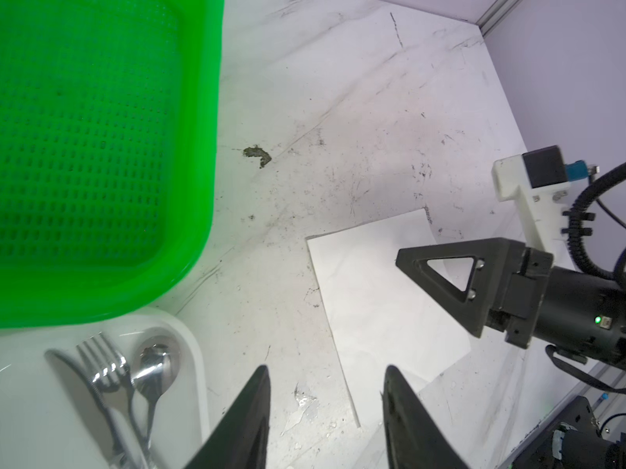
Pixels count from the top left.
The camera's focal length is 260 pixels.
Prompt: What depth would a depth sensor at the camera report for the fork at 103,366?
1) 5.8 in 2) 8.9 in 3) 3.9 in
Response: 2

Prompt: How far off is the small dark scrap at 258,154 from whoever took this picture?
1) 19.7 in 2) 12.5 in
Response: 2

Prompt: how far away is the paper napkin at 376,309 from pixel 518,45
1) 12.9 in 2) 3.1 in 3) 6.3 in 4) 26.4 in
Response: 4

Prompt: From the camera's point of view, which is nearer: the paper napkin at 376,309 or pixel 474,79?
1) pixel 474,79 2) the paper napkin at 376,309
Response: 2

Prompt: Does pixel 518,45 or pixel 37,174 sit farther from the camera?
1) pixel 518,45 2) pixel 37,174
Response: 1

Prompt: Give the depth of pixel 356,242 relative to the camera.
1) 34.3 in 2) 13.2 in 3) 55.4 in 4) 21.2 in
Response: 2

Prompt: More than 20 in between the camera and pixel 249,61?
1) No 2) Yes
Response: 1

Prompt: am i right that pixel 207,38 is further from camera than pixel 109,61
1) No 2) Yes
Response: 1

